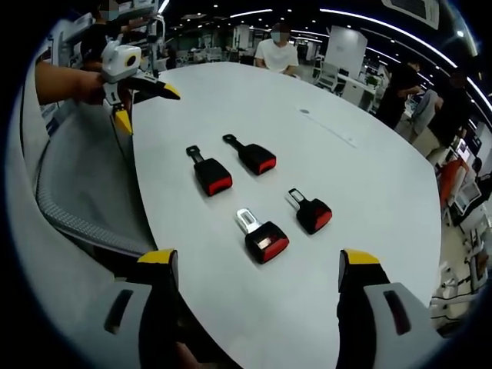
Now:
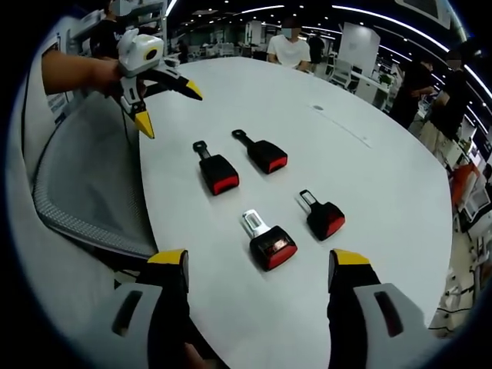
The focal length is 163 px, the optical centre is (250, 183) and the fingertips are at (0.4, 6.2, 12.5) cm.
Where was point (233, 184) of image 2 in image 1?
[226, 185]
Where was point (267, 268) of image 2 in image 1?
[262, 261]
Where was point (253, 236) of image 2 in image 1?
[247, 232]
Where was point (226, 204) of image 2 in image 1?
[220, 203]
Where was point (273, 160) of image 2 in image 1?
[263, 162]
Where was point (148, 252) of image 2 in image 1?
[147, 250]
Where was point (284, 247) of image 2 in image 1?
[277, 241]
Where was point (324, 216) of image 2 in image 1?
[312, 211]
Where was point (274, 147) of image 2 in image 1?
[263, 150]
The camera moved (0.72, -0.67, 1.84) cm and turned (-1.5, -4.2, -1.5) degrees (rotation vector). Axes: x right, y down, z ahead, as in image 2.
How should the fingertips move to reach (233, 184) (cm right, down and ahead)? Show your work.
In image 1: (226, 185)
Lens distortion: small
Corrected for the turn = (226, 185) rotated by (1.5, 4.2, 1.5) degrees = (238, 180)
Shift in x = 238 - 233 = 5 px, too small to triangulate
Estimated depth ≈ 26.9 cm
Right of the camera = (x - centre x) × depth / focal length = (233 - 250) × 26.9 / 163 = -2.8 cm
Down from the camera = (y - centre y) × depth / focal length = (184 - 183) × 26.9 / 163 = 0.2 cm
Offset = (right, down, depth) - fingertips = (-2.8, 0.2, 26.9) - (0.4, 6.2, 12.5) = (-3.2, -6.0, 14.4) cm
Between the fingers? no
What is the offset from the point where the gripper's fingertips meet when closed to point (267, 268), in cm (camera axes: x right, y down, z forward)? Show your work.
In image 1: (262, 261)
Lens distortion: too large to triangulate
Estimated depth ≈ 18.4 cm
Right of the camera ≈ 2.1 cm
Down from the camera ≈ 10.7 cm
Offset = (right, down, depth) - fingertips = (2.1, 10.7, 18.4) - (0.4, 6.2, 12.5) = (1.7, 4.5, 5.9) cm
Between the fingers? no
